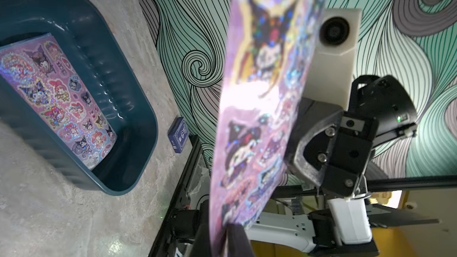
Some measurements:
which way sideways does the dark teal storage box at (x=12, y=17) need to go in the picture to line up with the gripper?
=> right
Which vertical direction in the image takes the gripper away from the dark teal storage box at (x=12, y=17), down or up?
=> down
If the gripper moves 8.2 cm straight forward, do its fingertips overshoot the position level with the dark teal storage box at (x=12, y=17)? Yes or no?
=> no
